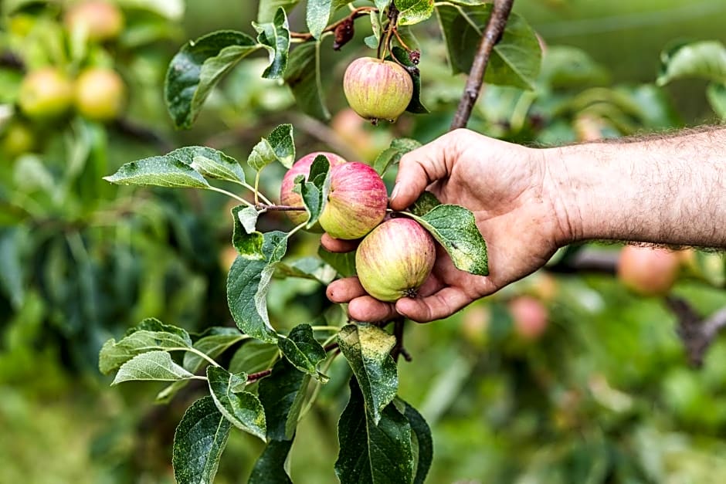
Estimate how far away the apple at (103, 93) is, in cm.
204.8
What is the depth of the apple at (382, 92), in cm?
133.8
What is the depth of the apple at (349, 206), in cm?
132.7
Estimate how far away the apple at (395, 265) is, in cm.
132.5
